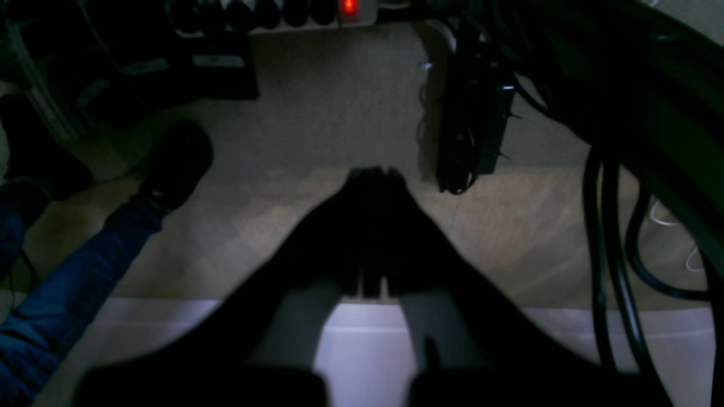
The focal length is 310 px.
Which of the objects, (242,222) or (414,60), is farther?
(242,222)

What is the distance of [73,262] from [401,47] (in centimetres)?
69.6

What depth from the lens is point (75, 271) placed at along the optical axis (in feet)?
1.729

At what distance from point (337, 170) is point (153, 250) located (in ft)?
2.255

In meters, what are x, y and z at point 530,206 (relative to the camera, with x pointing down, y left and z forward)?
(-0.001, -0.418, 0.789)

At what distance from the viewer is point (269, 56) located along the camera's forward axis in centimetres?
56.8

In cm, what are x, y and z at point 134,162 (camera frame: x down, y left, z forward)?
(-10.7, 56.6, 73.7)

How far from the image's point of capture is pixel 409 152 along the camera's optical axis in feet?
2.253

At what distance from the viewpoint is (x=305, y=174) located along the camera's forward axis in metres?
0.741

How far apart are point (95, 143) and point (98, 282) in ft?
1.169

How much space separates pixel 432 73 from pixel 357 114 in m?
0.165

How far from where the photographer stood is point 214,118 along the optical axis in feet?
2.153

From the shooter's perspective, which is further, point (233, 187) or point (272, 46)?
point (233, 187)

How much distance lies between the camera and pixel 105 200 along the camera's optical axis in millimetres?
826

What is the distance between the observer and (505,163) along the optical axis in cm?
71.1

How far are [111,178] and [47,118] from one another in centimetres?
19.1

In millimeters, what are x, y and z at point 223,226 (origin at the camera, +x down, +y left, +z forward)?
(56, 412, 875)

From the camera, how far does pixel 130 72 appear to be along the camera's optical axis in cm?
54.5

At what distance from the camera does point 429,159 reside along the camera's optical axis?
69.8 cm

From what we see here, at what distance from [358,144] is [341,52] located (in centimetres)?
19.1

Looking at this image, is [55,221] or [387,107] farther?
[55,221]
